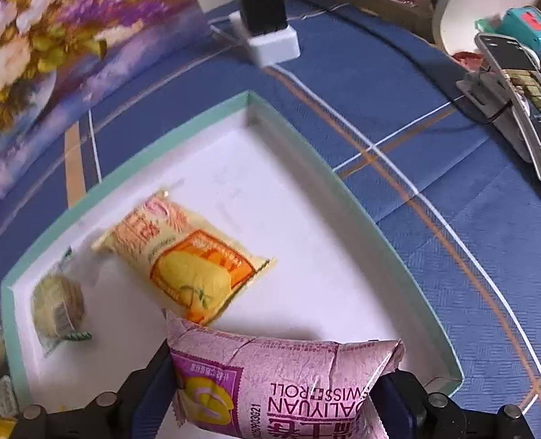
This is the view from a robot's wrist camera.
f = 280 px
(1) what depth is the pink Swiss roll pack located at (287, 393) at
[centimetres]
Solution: 7.9 cm.
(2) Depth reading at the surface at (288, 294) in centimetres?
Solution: 16.0 cm.
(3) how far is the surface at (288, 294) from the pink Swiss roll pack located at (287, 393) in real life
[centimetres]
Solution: 8.2 cm.
